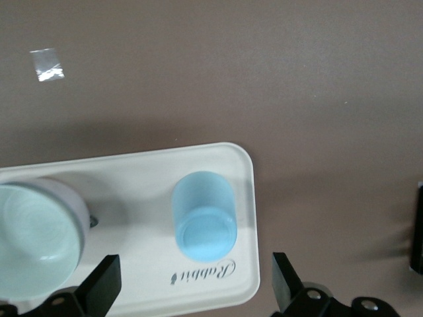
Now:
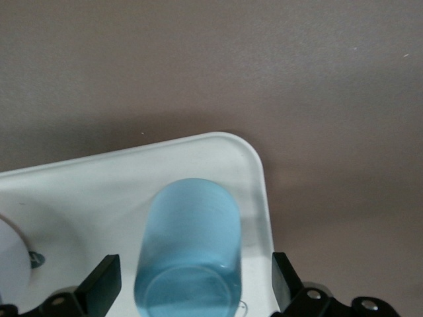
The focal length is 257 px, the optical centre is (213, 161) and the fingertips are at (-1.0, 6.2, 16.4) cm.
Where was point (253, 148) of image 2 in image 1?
[248, 154]
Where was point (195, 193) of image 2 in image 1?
[207, 179]
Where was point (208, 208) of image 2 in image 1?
[218, 189]
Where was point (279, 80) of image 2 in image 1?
[267, 112]
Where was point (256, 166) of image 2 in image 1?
[249, 166]
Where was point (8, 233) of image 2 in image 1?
[79, 199]
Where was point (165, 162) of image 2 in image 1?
[188, 159]
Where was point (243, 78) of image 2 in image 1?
[244, 109]
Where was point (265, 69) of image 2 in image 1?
[258, 104]
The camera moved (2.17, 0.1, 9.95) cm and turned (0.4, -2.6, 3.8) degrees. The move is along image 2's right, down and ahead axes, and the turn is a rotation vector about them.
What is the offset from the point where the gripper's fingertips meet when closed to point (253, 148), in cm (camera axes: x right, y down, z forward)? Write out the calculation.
In image 1: (248, 154)
Lens distortion: small
Corrected for the turn = (248, 154) rotated by (-0.4, 2.6, -3.8) degrees = (259, 153)
Shift in x = 259 - 253 = 6 px, too small to triangulate
Depth: about 19.5 cm
Right of the camera = (x - centre x) * depth / focal length = (253 - 213) * 19.5 / 257 = 3.0 cm
Down from the camera = (y - centre y) * depth / focal length = (148 - 161) * 19.5 / 257 = -1.0 cm
From the fingertips = (right, down, depth) - fingertips = (3.0, -1.0, 19.5) - (-1.0, 6.2, 16.4) = (4.0, -7.2, 3.1) cm
Between the fingers? no
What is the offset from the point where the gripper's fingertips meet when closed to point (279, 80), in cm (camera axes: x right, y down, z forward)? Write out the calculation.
In image 1: (267, 112)
Lens distortion: small
Corrected for the turn = (267, 112) rotated by (-0.4, 2.6, -3.8) degrees = (276, 109)
Shift in y = 109 - 80 = 29 px
Pixels from centre = 109 - 161 = -52 px
Depth = (focal length * move down - pixels from centre * move ahead) / shift = (257 * 0.1 - (-52) * 9.95) / 29 = (25.7 - (-517.4)) / 29 = 543.1 / 29 = 18.7 cm
Right of the camera = (x - centre x) * depth / focal length = (279 - 213) * 18.7 / 257 = 4.8 cm
Down from the camera = (y - centre y) * depth / focal length = (80 - 161) * 18.7 / 257 = -5.9 cm
From the fingertips = (right, down, depth) - fingertips = (4.8, -5.9, 18.7) - (-1.0, 6.2, 16.4) = (5.8, -12.1, 2.3) cm
Between the fingers? no
